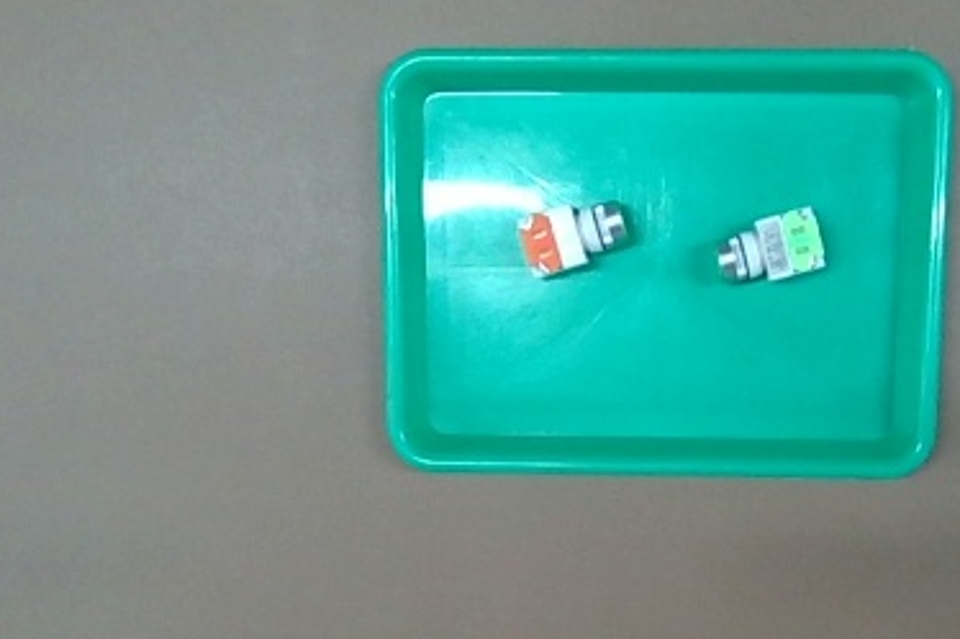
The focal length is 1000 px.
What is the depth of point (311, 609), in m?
0.661
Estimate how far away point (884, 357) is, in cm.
62.4
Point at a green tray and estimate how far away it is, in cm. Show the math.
Position in the image: (632, 363)
Opposite edges: (386, 263), (943, 263)
Size in pixels = 943 − 386 = 557 px
Physical size ≈ 33.5 cm
Depth = focal length × physical size / size in pixels = 1000 × 33.5 / 557 = 60.1 cm
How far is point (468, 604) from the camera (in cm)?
65.8
